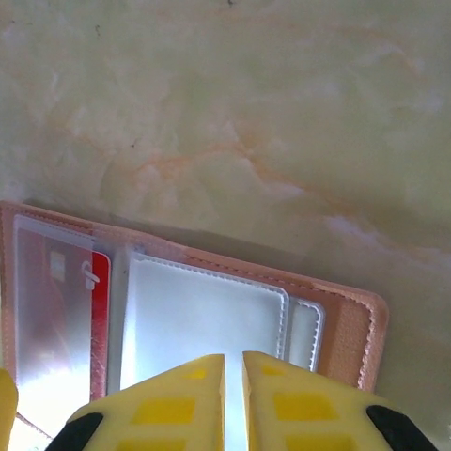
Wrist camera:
Right now, the wallet located at (109,305) is 0.062 m from the gripper tips.
